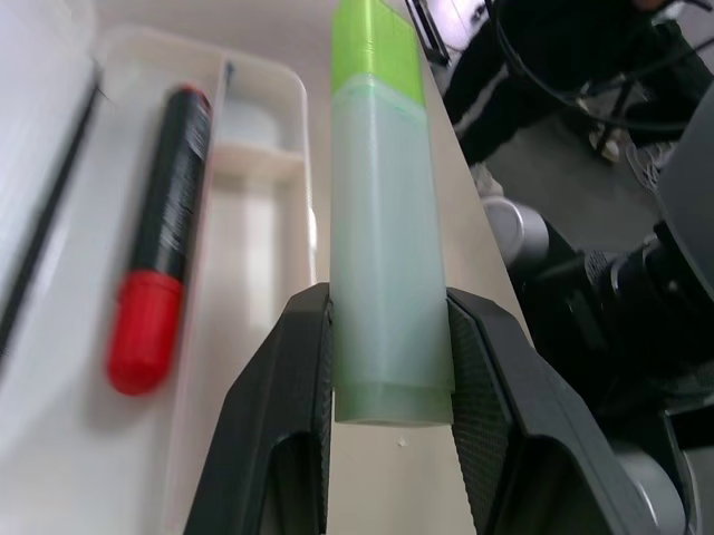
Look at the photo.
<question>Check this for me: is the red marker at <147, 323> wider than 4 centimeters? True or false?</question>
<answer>false</answer>
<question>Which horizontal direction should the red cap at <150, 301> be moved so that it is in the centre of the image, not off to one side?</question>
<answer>right</answer>
